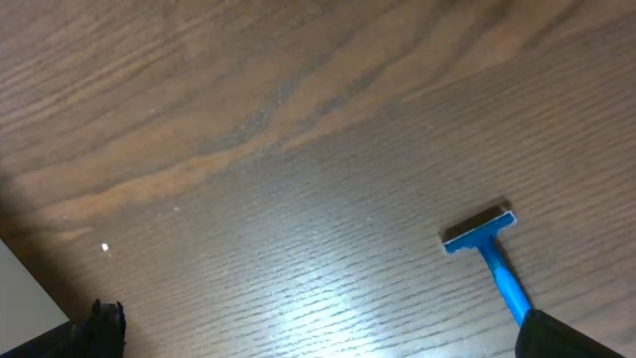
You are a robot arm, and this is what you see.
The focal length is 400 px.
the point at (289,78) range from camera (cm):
23.2
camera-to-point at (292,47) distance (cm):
22.9
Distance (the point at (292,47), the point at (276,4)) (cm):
2.5
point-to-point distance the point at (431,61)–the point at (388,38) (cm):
2.6
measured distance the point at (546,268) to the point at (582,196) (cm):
4.5
